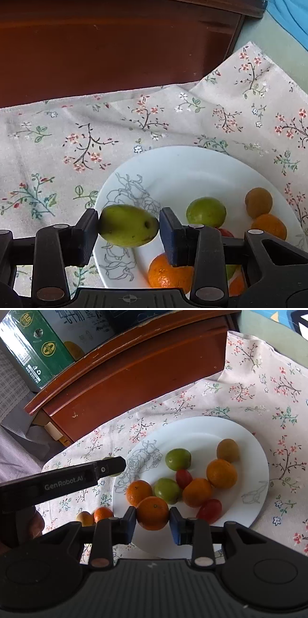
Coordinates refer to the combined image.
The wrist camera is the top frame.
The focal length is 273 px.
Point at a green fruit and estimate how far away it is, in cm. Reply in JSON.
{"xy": [129, 225], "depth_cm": 14.4}
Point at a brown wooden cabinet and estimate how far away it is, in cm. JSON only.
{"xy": [56, 42], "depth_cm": 24.6}
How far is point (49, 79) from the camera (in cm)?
27.4
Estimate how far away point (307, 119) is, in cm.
28.7
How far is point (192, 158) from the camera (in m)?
0.28
